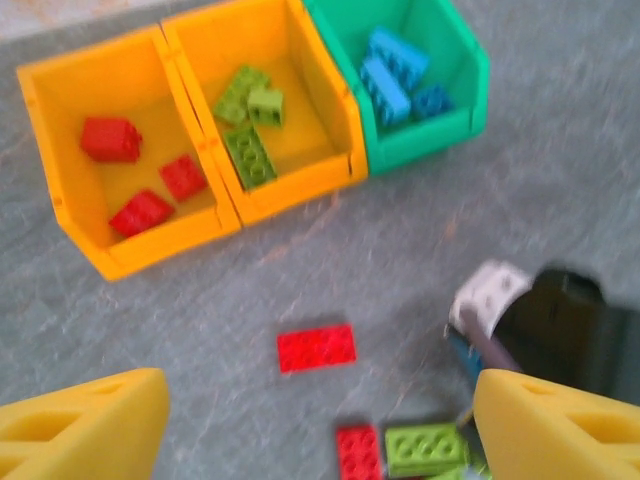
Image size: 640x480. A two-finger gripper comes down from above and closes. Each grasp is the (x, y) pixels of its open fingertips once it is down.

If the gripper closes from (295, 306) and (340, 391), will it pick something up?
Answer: Yes

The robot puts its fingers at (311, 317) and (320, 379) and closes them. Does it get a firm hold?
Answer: Yes

